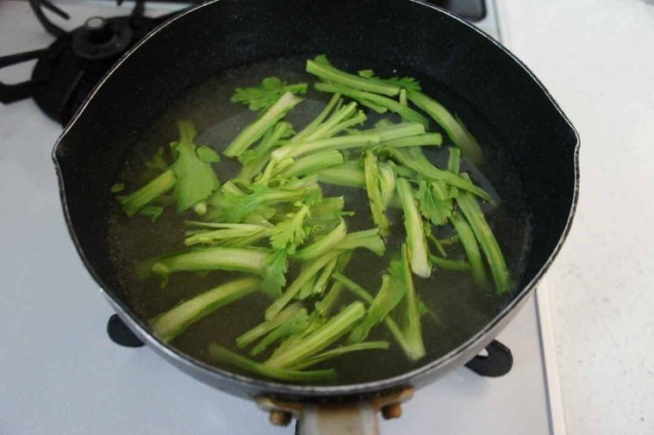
[request] How far does the camera sit from the cast iron pan support @ x=479, y=363, in centimeters?
[reply] 40.1 cm
